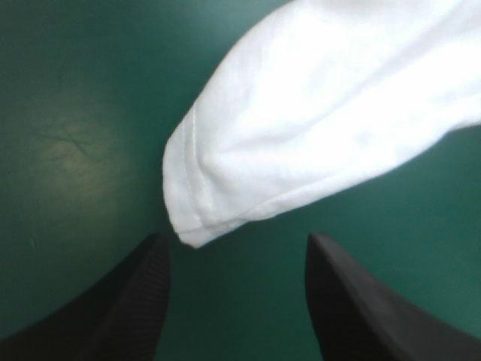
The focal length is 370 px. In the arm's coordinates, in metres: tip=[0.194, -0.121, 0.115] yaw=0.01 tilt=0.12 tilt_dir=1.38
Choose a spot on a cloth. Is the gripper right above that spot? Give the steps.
Cloth: pixel (336, 89)
Spot straight below the gripper: (239, 226)
Offset right in the image ~ 0.038 m
Offset up in the image ~ 0.051 m
Image right, in the arm's axes = (cos(yaw), sin(yaw)) = (cos(0.01), sin(0.01)) = (1.000, 0.010)
Image up, in the arm's axes = (-sin(yaw), cos(yaw)) = (-0.010, 1.000)
Move = offset right * image right + offset up * image up = 0.038 * (1.000, 0.010) + 0.051 * (-0.010, 1.000) = (0.037, 0.051) m
New position = tip + move = (0.194, -0.121) + (0.037, 0.051) = (0.231, -0.070) m
Distance to move = sqrt(0.037**2 + 0.051**2) = 0.063 m
Lined up (within 0.02 m)? 0.063 >= 0.02, so no
